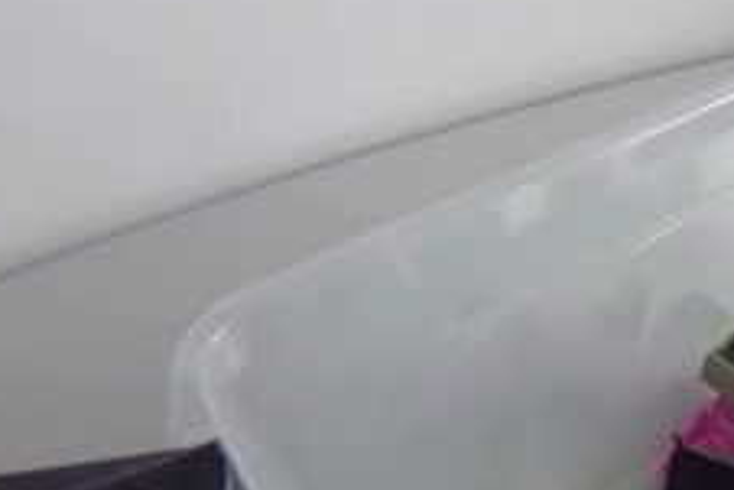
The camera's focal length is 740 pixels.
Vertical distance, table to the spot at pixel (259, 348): 17 centimeters
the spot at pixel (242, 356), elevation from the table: 17 centimeters
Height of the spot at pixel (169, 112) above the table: 7 centimeters
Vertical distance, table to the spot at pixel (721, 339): 4 centimeters
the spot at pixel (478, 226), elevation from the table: 17 centimeters
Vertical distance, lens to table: 31 centimeters
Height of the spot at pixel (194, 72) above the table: 9 centimeters
